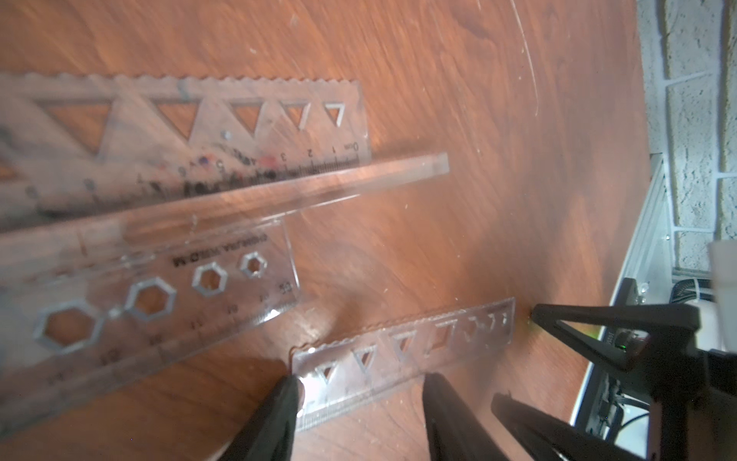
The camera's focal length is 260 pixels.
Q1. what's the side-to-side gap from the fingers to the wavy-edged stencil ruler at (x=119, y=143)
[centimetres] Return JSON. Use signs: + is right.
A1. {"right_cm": -6.3}

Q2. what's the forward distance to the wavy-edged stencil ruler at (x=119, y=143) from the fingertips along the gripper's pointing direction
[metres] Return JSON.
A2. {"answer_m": 0.007}

